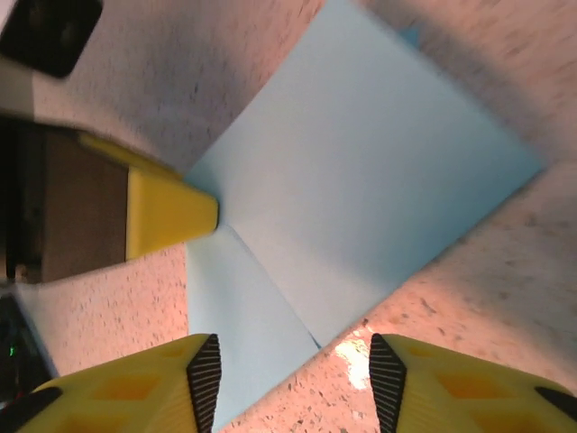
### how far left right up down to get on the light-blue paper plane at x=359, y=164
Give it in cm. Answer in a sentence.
To aim the arm at the light-blue paper plane at x=359, y=164, jog it 2 centimeters right and 3 centimeters up.

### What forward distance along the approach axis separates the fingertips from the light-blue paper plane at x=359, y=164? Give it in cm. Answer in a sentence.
Measured along the approach axis, the fingertips are short of the light-blue paper plane at x=359, y=164 by 6 centimeters.

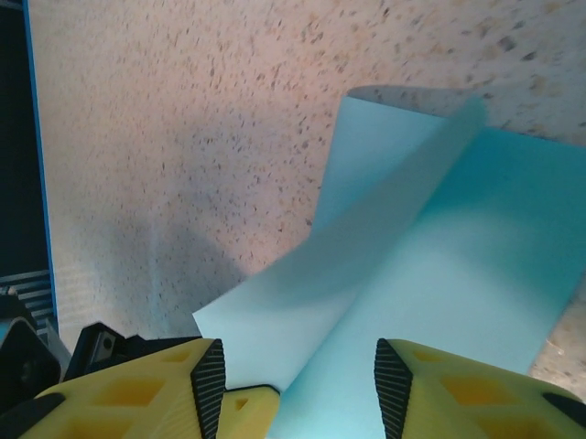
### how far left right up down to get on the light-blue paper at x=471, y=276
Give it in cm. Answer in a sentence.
To aim the arm at the light-blue paper at x=471, y=276, jog it 6 centimeters right and 0 centimeters up.

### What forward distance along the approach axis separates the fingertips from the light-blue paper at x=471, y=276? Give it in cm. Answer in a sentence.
Measured along the approach axis, the fingertips are short of the light-blue paper at x=471, y=276 by 3 centimeters.

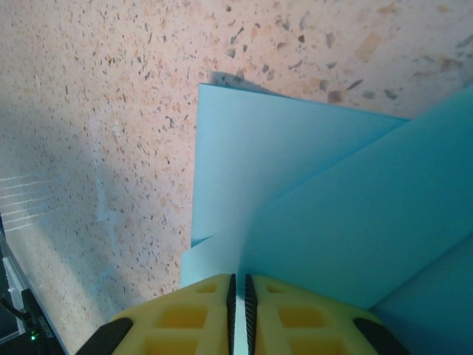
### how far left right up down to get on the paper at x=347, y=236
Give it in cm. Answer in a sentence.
To aim the arm at the paper at x=347, y=236, jog it 2 centimeters right and 3 centimeters up.

